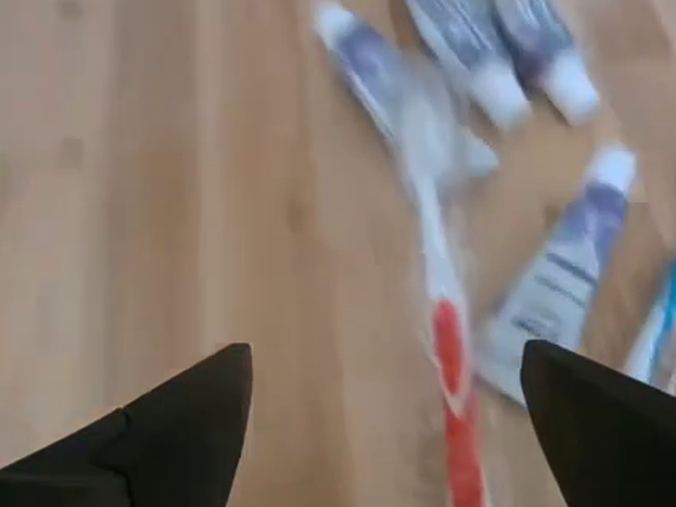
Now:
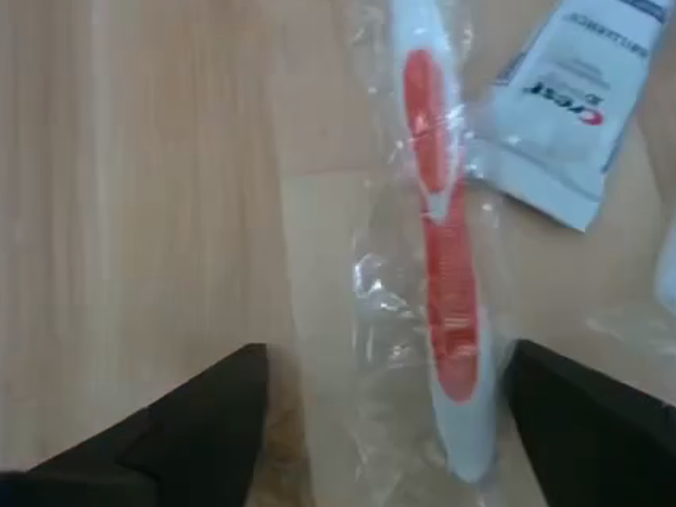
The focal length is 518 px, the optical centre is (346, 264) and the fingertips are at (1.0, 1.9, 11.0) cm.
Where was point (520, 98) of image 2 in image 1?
[506, 327]
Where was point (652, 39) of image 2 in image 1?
[588, 296]
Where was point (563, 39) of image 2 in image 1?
[532, 292]
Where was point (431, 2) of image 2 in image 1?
[451, 267]
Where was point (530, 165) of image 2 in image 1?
[515, 374]
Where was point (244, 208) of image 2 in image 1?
[319, 402]
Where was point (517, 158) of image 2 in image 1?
[506, 369]
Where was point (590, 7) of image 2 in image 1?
[549, 273]
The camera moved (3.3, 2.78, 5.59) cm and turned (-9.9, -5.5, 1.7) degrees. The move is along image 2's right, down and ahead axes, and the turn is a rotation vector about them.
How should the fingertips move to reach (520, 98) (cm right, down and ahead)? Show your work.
Match in image 1: (506, 327)
Lens distortion: small
With the camera's turn undone = (506, 327) rotated by (9.9, 5.5, -1.7) degrees = (562, 232)
Disparity in y = 232 - 98 = 134 px
Pixels from centre = 232 - 264 = -32 px
Depth = (focal length · move down - pixels from centre · move ahead) / disparity = (518 · 2.78 - (-32) · 5.59) / 134 = (1440.04 - (-178.88)) / 134 = 1618.92 / 134 = 12.1 cm
Right of the camera = (x - centre x) · depth / focal length = (520 - 346) · 12.1 / 518 = 4.1 cm
Down from the camera = (y - centre y) · depth / focal length = (98 - 264) · 12.1 / 518 = -3.9 cm
Offset = (right, down, depth) - fingertips = (4.1, -3.9, 12.1) - (1.0, 1.9, 11.0) = (3.1, -5.8, 1.1) cm
Would closing now pinch that exact spot? no
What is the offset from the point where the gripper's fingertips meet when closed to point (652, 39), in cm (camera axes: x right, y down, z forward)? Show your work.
Match in image 1: (588, 296)
Lens distortion: small
With the camera's turn undone = (588, 296) rotated by (9.9, 5.5, -1.7) degrees = (653, 197)
Disparity in y = 197 - 39 = 158 px
Pixels from centre = 197 - 264 = -67 px
Depth = (focal length · move down - pixels from centre · move ahead) / disparity = (518 · 2.78 - (-67) · 5.59) / 158 = (1440.04 - (-374.53)) / 158 = 1814.57 / 158 = 11.5 cm
Right of the camera = (x - centre x) · depth / focal length = (652 - 346) · 11.5 / 518 = 6.8 cm
Down from the camera = (y - centre y) · depth / focal length = (39 - 264) · 11.5 / 518 = -5.0 cm
Offset = (right, down, depth) - fingertips = (6.8, -5.0, 11.5) - (1.0, 1.9, 11.0) = (5.8, -6.9, 0.5) cm
Would closing now pinch that exact spot? no
